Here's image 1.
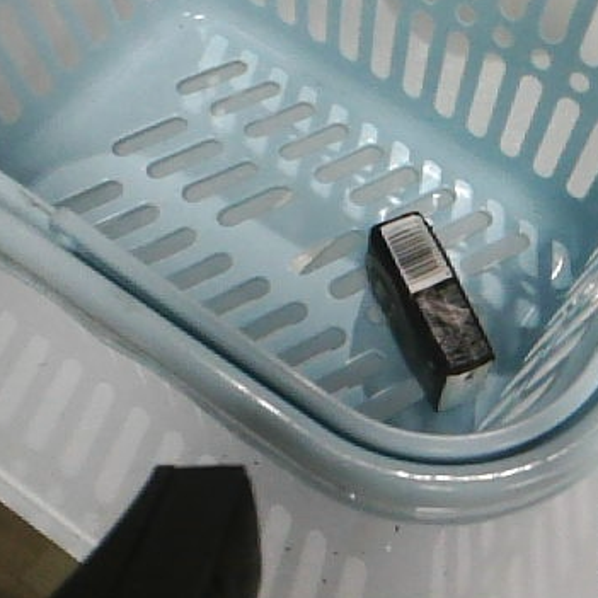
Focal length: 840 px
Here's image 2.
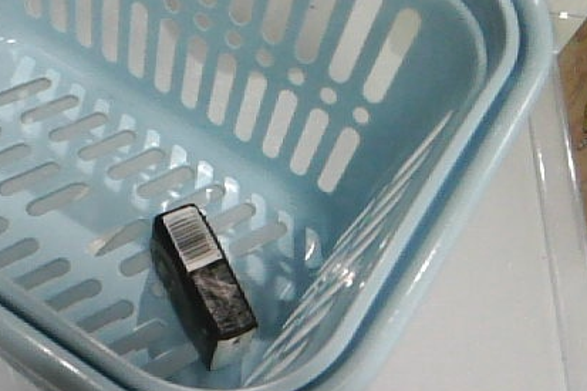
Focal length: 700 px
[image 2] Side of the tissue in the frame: left.
